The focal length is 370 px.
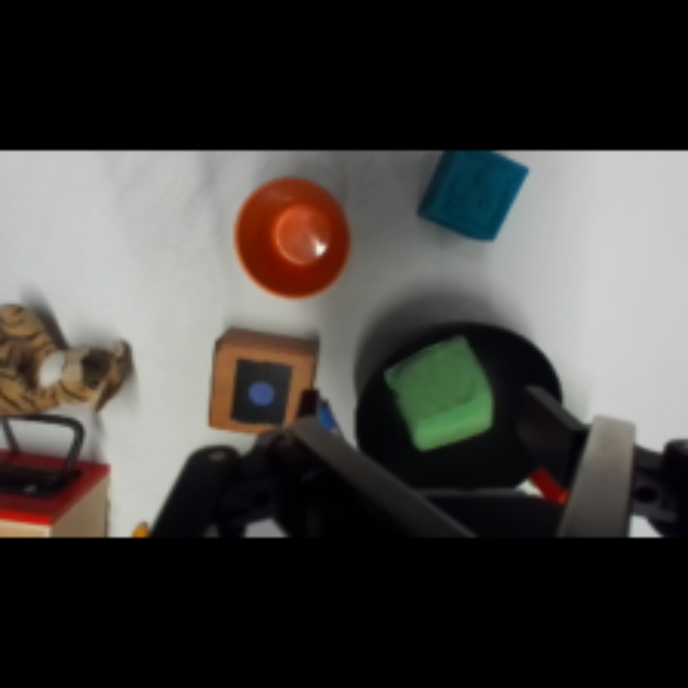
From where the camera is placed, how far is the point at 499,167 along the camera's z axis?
266 mm

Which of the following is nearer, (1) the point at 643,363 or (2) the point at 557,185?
(2) the point at 557,185

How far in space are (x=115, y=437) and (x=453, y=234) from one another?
0.389 m

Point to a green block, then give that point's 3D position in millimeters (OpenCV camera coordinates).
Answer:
[440, 394], at (85, 41, 331)

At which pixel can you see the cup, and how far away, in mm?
(293, 238), 324 mm

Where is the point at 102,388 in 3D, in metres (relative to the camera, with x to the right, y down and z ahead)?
(-0.208, 0.034, 0.319)

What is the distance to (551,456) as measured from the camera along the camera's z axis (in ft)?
0.408

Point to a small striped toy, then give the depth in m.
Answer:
(53, 367), 0.304 m

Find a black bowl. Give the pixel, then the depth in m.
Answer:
(523, 360), 0.317 m

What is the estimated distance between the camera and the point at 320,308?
0.347 metres

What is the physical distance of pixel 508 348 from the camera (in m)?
0.321

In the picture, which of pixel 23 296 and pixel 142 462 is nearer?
pixel 23 296

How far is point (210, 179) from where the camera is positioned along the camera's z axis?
31.3 cm

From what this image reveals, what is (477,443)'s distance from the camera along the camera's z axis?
373 mm

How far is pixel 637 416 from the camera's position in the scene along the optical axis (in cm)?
38.2

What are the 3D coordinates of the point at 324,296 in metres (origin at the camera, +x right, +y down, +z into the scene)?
(-0.020, -0.049, 0.344)

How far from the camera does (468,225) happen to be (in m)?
0.276

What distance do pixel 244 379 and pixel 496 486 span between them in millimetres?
249

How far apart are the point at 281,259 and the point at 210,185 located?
8.4cm

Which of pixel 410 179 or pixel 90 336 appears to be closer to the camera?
pixel 410 179

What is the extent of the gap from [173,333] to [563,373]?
381 mm
